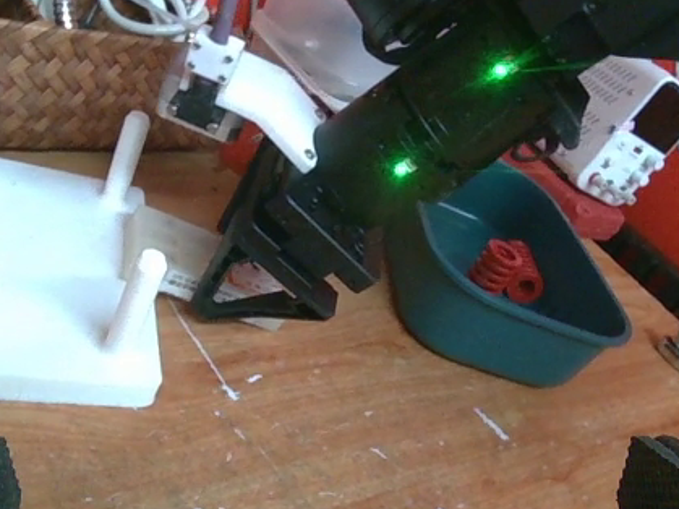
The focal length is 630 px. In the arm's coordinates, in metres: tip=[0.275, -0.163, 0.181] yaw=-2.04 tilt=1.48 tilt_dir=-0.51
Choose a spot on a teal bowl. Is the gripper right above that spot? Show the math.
Teal bowl: pixel (545, 344)
Spot straight below the gripper: below the picture
Offset right in the picture ~ 0.208 m
Offset up in the picture ~ 0.249 m
Picture right, in the arm's axes = (cos(yaw), sin(yaw)) = (cos(-2.04), sin(-2.04)) = (-0.452, -0.892)
Picture up, in the arm's axes = (-sin(yaw), cos(yaw)) = (0.892, -0.452)
Move = offset right * picture right + offset up * picture up = 0.208 * (-0.452, -0.892) + 0.249 * (0.892, -0.452) = (0.128, -0.298) m
Goal = tip + move = (0.275, -0.163) + (0.128, -0.298) = (0.403, -0.461) m
Length of the move = sqrt(0.128**2 + (-0.298)**2) = 0.324 m
Lined up (within 0.02 m)? 0.324 >= 0.02, so no
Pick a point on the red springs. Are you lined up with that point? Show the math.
Red springs: pixel (504, 274)
Spot straight below the gripper: below the picture
Offset right in the picture ~ 0.197 m
Offset up in the picture ~ 0.320 m
Picture right, in the arm's axes = (cos(yaw), sin(yaw)) = (cos(-2.04), sin(-2.04)) = (-0.452, -0.892)
Picture up, in the arm's axes = (-sin(yaw), cos(yaw)) = (0.892, -0.452)
Move = offset right * picture right + offset up * picture up = 0.197 * (-0.452, -0.892) + 0.320 * (0.892, -0.452) = (0.196, -0.320) m
Goal = tip + move = (0.275, -0.163) + (0.196, -0.320) = (0.471, -0.483) m
Length of the move = sqrt(0.196**2 + (-0.320)**2) = 0.375 m
Lined up (within 0.02 m)? 0.375 >= 0.02, so no
